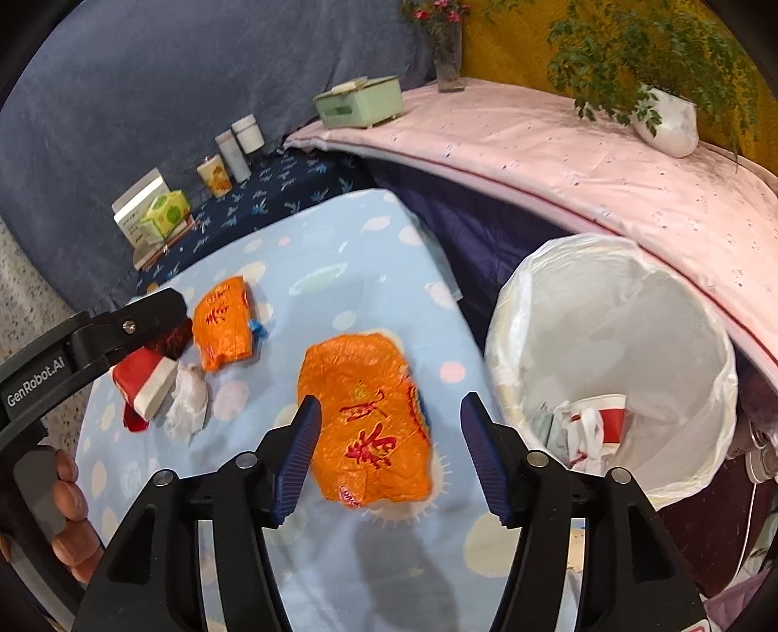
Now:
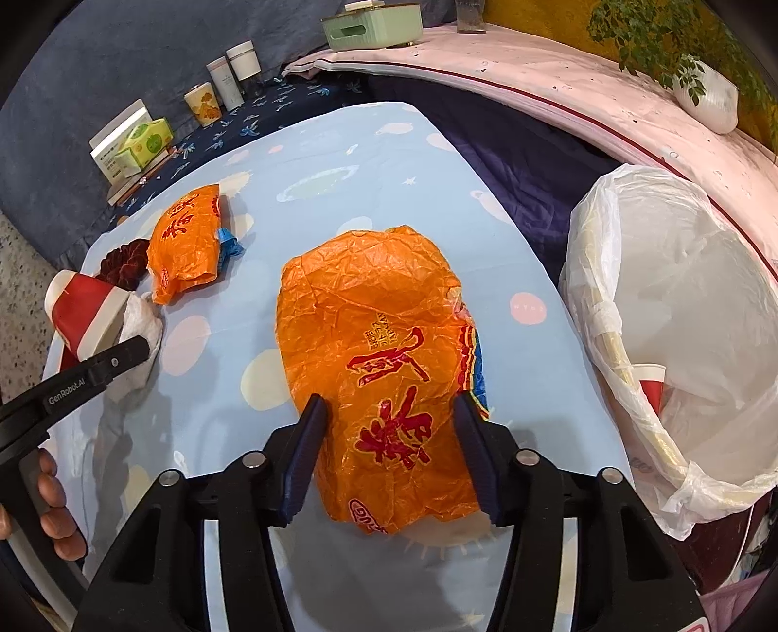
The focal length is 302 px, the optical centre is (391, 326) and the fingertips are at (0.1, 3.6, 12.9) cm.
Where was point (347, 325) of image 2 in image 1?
[340, 386]
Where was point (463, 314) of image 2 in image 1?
[409, 380]
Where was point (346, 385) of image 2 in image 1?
[338, 421]
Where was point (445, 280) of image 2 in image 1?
[397, 361]
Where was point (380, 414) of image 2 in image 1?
[359, 438]
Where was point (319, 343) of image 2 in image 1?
[323, 397]
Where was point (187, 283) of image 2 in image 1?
[230, 358]
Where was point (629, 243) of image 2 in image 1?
[571, 298]
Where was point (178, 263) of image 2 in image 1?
[222, 344]
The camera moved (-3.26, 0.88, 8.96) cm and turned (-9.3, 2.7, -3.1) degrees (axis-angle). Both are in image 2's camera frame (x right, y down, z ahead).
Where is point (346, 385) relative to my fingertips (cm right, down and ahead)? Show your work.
Same point in image 1: (338, 421)
Lens distortion: too large to triangulate
Estimated depth ≈ 11.3 cm
Right of the camera = (x − centre x) × depth / focal length = (346 − 391) × 11.3 / 302 = -1.7 cm
Down from the camera = (y − centre y) × depth / focal length = (385 − 326) × 11.3 / 302 = 2.2 cm
From the fingertips = (right, down, depth) − fingertips = (-1.7, 2.2, 11.3) − (0.1, 3.6, 12.9) = (-1.8, -1.4, -1.6) cm
Would closing now pinch that exact spot? maybe
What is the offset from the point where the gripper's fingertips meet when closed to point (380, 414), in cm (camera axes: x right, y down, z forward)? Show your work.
Same point in image 1: (359, 438)
Lens distortion: too large to triangulate
Estimated depth ≈ 10.4 cm
Right of the camera = (x − centre x) × depth / focal length = (380 − 391) × 10.4 / 302 = -0.4 cm
Down from the camera = (y − centre y) × depth / focal length = (414 − 326) × 10.4 / 302 = 3.0 cm
From the fingertips = (right, down, depth) − fingertips = (-0.4, 3.0, 10.4) − (0.1, 3.6, 12.9) = (-0.5, -0.6, -2.5) cm
Would closing now pinch that exact spot? maybe
